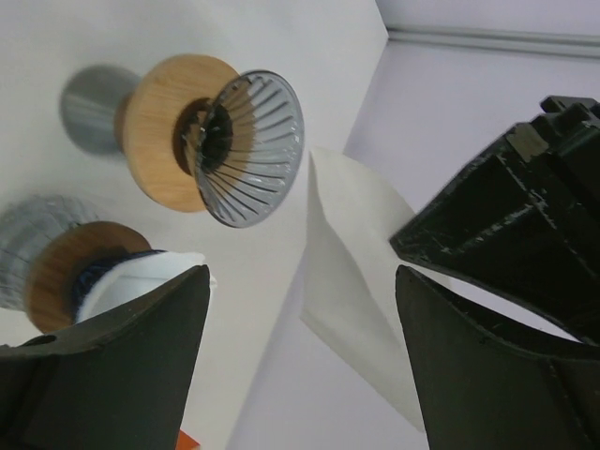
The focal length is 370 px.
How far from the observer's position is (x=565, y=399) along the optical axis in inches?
2.15

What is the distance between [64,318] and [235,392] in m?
0.558

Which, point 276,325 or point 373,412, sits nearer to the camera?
point 373,412

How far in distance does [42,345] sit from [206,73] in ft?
0.786

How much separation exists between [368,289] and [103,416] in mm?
139

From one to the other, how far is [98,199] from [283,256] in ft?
1.319

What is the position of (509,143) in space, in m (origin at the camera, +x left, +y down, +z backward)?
(-0.063, -0.026, -0.112)

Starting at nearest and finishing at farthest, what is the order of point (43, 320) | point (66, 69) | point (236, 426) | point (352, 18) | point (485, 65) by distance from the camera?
1. point (43, 320)
2. point (66, 69)
3. point (352, 18)
4. point (485, 65)
5. point (236, 426)

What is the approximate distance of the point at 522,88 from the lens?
684mm

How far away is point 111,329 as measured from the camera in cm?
8.0

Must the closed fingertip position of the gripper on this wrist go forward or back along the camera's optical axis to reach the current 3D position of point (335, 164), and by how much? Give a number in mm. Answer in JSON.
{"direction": "forward", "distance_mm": 37}

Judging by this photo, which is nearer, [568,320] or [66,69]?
[568,320]

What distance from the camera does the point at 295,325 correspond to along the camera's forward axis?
2.574ft

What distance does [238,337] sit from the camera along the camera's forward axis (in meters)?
0.686

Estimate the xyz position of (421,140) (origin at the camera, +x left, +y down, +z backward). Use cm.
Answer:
(-24.0, -17.9, -74.9)

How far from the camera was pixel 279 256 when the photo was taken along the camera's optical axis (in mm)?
713

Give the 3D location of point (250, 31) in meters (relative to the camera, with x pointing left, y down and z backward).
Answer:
(0.069, -0.253, -0.468)

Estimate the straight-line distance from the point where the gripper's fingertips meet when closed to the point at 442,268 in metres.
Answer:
0.064

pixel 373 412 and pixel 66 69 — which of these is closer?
pixel 66 69

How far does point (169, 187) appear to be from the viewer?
0.270m

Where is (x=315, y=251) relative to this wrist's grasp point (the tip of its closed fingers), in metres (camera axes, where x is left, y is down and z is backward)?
(-0.008, -0.003, -0.059)

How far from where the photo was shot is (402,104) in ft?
2.571

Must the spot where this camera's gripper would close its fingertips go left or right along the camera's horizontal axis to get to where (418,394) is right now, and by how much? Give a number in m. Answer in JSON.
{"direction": "right", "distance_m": 0.038}

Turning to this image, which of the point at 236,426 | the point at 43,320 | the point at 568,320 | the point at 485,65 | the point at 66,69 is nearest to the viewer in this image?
the point at 568,320

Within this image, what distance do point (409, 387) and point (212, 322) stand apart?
46.9 centimetres

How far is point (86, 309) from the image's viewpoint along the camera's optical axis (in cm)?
22.4

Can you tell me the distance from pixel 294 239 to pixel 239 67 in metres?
0.361
